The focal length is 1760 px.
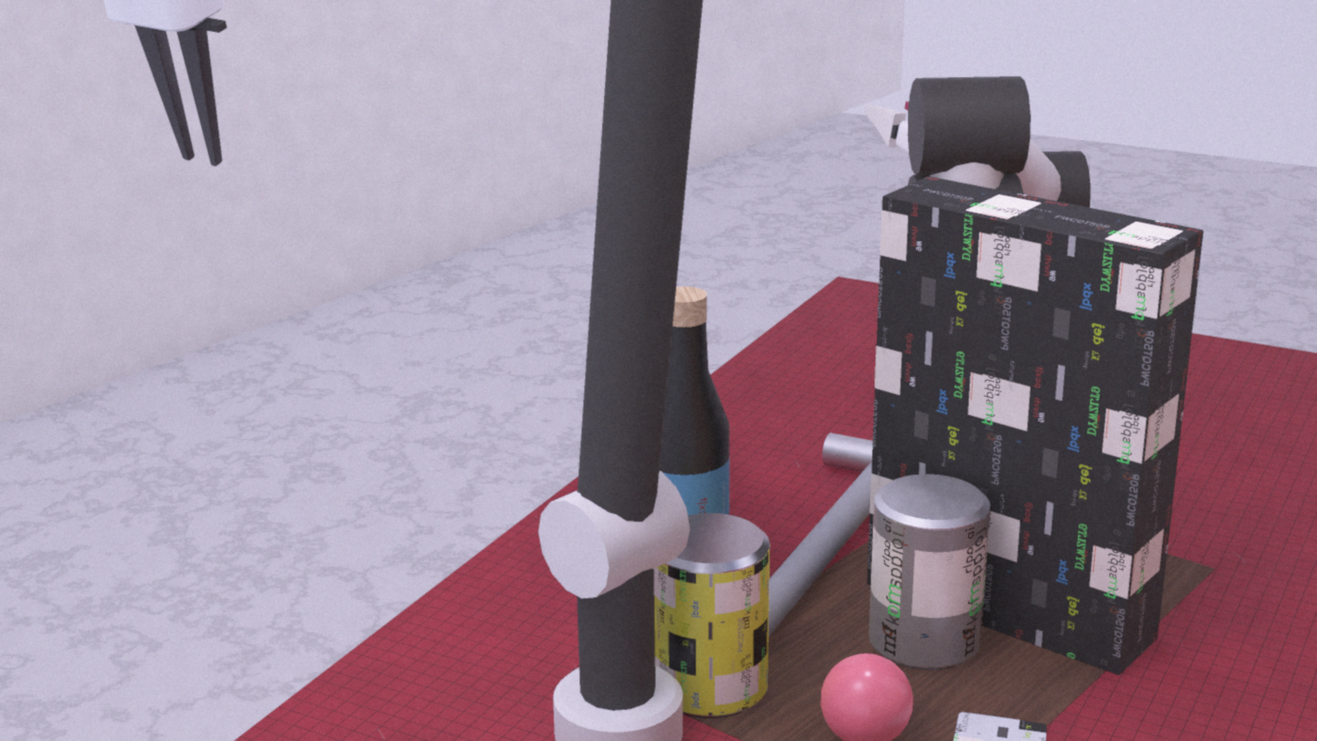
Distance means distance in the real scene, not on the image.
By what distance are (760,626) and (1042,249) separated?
290 mm

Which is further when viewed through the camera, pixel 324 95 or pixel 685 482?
pixel 324 95

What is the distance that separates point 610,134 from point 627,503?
21.6 cm

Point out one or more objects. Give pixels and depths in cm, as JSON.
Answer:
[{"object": "box", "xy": [1040, 398], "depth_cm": 111.0}, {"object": "can", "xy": [928, 571], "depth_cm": 111.4}]

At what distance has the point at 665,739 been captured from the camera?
1048mm

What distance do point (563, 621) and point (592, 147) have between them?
389.3cm

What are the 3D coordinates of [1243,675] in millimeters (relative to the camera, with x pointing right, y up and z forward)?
(379, -198, 1137)

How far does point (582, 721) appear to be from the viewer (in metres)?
1.038

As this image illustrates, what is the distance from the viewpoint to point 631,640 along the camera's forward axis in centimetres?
102.9

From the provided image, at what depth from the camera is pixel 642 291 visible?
0.928m

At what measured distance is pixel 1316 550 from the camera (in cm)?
129.2

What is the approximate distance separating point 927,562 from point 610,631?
219 mm

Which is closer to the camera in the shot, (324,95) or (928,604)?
(928,604)

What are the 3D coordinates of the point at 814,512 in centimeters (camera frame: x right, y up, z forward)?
(12.0, -11.0, 135.6)

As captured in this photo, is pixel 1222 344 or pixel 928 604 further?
pixel 1222 344

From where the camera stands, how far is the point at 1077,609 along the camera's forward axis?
1.142 metres

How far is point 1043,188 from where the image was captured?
1627mm

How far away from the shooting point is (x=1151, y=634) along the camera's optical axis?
1.167 metres
